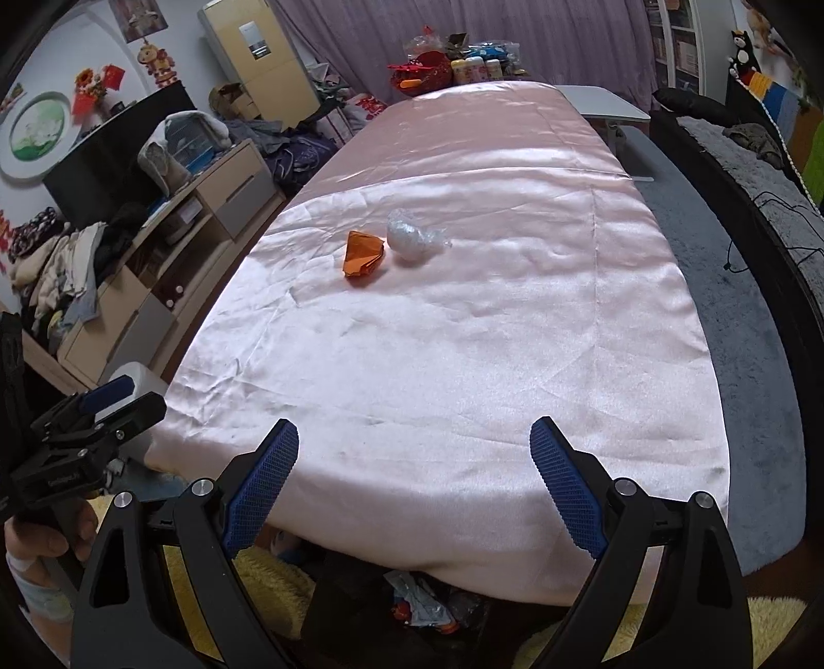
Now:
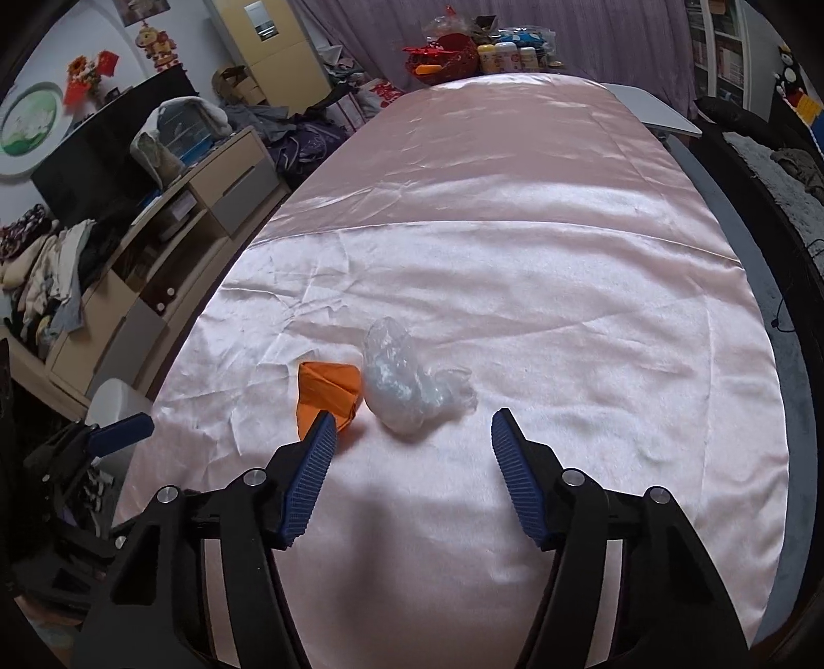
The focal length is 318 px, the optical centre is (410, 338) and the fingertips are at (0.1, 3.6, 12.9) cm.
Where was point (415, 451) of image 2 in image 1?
[418, 269]
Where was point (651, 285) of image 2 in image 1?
[556, 189]
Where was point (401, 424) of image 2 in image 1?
[409, 251]
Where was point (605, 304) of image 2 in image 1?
[524, 199]
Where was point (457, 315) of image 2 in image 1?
[438, 214]
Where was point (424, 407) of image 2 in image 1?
[422, 241]
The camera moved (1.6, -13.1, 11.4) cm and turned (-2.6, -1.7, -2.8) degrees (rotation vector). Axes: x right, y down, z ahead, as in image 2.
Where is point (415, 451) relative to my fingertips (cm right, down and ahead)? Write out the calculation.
In image 1: (418, 269)
Lens distortion: small
Without the rotation = (418, 269) rotated by (2.6, 1.7, 2.8) degrees = (431, 254)
Shift in y = 254 - 451 = -197 px
Pixels from centre = 254 - 338 = -84 px
Depth = (focal length × move down - pixels from centre × move ahead) / shift = (318 × (-13.1) - (-84) × 11.4) / (-197) = (-4165.8 - (-957.6)) / (-197) = -3208.2 / (-197) = 16.3 cm
Right of the camera ≈ 0.3 cm
Down from the camera ≈ 6.0 cm
From the fingertips = (right, down, depth) - fingertips = (0.3, 6.0, 16.3) - (0.1, 3.6, 12.9) = (0.2, 2.4, 3.4) cm
Between the fingers? no
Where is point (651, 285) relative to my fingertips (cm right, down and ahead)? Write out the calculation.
In image 1: (556, 189)
Lens distortion: too large to triangulate
Depth ≈ 15.9 cm
Right of the camera ≈ 15.5 cm
Down from the camera ≈ -3.4 cm
From the fingertips = (right, down, depth) - fingertips = (15.5, -3.4, 15.9) - (0.1, 3.6, 12.9) = (15.4, -7.0, 3.0) cm
Between the fingers? no
